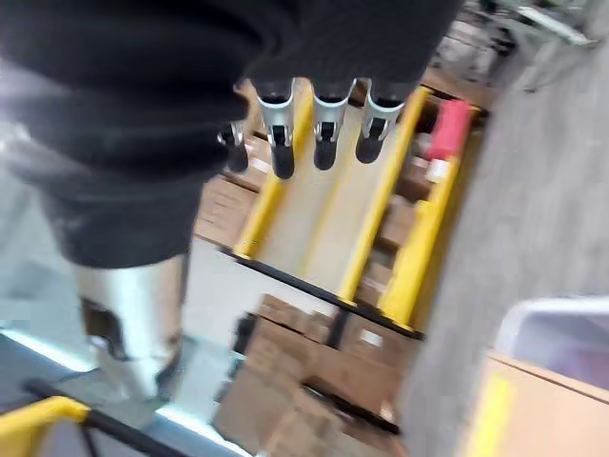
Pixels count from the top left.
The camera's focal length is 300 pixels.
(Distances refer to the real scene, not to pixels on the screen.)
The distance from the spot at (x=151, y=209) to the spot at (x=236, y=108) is 3cm.
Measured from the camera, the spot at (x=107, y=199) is 6cm away.
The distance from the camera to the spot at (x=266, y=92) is 12cm.
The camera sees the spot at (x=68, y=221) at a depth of 7cm.
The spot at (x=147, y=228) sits 7cm from the camera.
